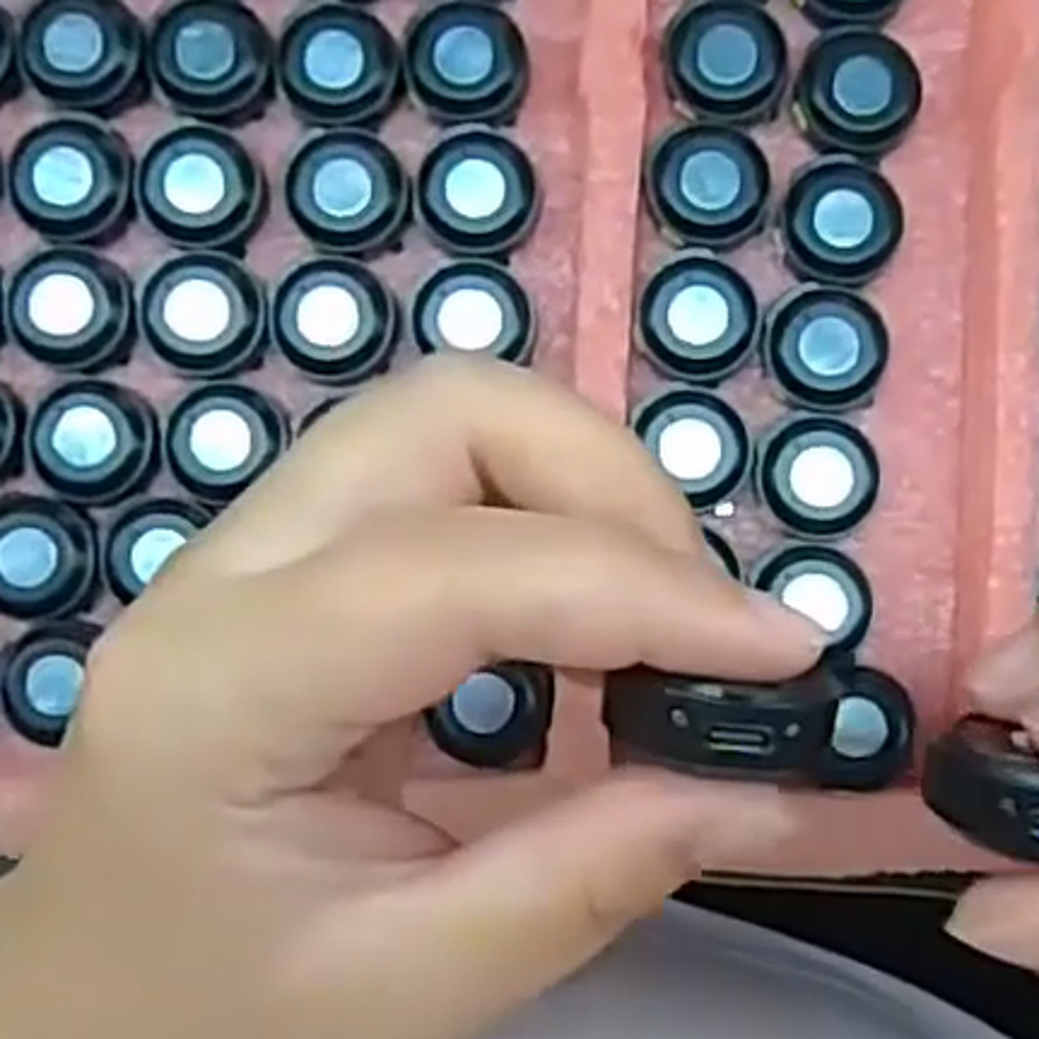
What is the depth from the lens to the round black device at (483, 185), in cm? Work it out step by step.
Edges: (476, 130), (476, 254)
Actual size across the view ≈ 3.0 cm
Apparent size = 254 - 130 = 124 px
Focal length ≈ 1440 px
Depth = focal length · actual size / apparent size = 1440 · 3.0 / 124 = 34.8 cm
